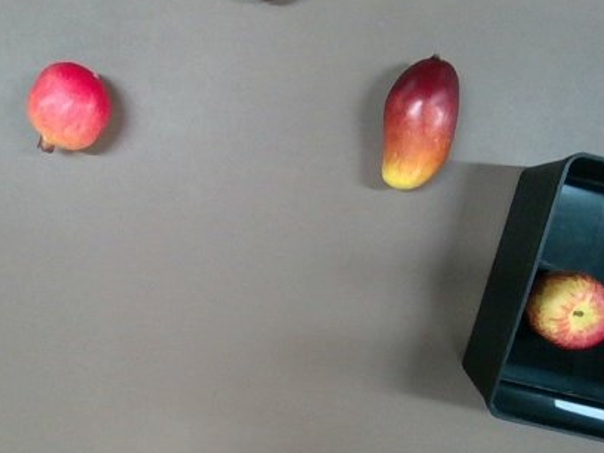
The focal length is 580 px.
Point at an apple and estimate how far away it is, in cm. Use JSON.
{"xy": [572, 307], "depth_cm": 53.1}
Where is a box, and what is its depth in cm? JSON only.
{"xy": [597, 216], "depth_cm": 58.1}
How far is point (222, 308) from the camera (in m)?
0.616
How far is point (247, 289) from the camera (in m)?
0.611
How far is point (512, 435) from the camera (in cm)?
62.7
